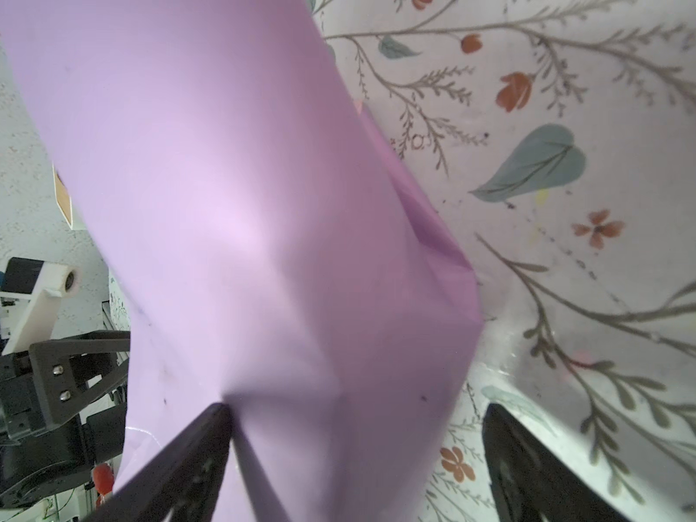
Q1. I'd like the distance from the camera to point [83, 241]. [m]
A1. Around 0.590 metres.

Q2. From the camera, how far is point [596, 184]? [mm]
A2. The depth is 84 millimetres.

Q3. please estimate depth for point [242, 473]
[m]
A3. It's 0.097 metres away.

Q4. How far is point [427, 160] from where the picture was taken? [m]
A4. 0.119 metres.

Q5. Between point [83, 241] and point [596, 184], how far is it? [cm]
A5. Roughly 77.8 centimetres in a straight line.

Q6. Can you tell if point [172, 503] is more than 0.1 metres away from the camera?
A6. No

